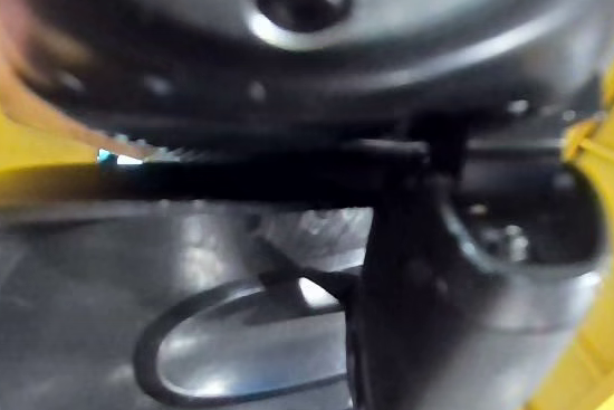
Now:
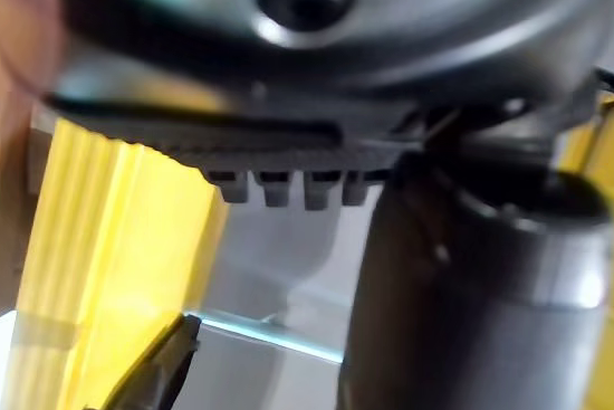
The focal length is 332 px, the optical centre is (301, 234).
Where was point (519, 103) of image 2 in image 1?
on the gripper
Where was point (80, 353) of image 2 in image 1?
hidden
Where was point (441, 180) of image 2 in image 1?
on the gripper
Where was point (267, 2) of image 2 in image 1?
on the gripper
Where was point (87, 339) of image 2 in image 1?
hidden
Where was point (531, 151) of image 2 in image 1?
on the gripper
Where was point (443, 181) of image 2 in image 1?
on the gripper
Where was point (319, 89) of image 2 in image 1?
on the gripper
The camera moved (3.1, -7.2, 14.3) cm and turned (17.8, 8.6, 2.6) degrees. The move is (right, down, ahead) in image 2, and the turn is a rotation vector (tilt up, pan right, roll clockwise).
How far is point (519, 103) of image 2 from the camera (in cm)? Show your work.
Match in image 1: it moves with the camera, so can't triangulate
Estimated depth ~ 4.7 cm
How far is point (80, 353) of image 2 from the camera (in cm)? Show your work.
Match in image 1: hidden, so can't triangulate
Estimated depth ~ 23.8 cm
